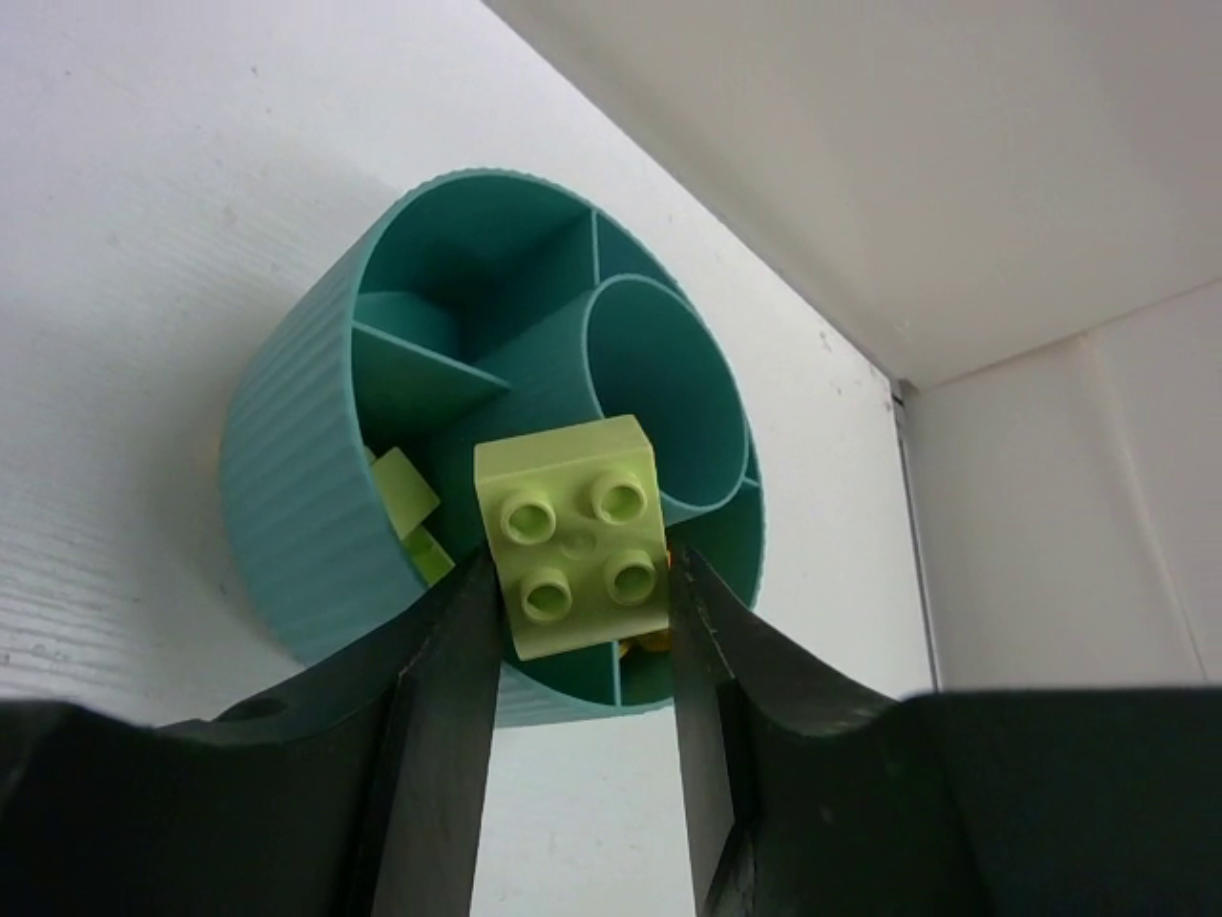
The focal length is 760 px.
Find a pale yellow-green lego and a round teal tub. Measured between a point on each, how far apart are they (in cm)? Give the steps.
Pale yellow-green lego: at (569, 507), depth ≈ 13.4 cm
Round teal tub: at (493, 310), depth ≈ 26.3 cm
Gap in the image plane ≈ 7.0 cm
Depth gap = 26.3 - 13.4 = 12.9 cm
Total distance = sqrt(gap in the image plane^2 + depth gap^2) = sqrt(7.0^2 + 12.9^2) = 14.7 cm
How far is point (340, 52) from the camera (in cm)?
30.3
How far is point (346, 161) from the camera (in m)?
0.29
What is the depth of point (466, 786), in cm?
10.2
